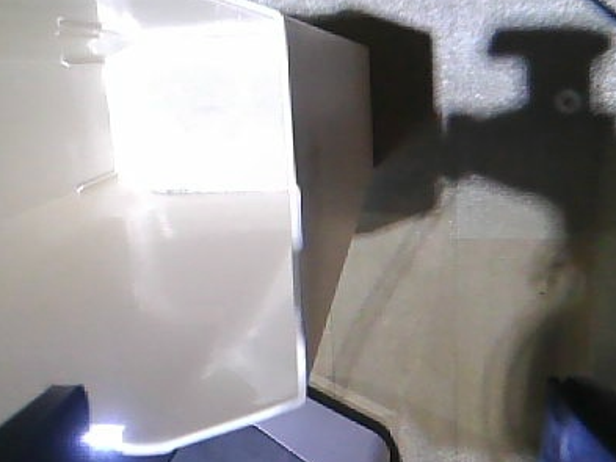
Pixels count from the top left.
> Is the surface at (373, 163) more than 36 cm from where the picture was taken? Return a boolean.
True
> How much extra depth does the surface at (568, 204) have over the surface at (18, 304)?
26 cm
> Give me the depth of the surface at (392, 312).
76 cm
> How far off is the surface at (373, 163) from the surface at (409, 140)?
4 cm
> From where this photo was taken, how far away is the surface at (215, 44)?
74 cm
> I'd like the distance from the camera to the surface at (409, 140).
72 cm
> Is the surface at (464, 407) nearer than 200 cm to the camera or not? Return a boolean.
True
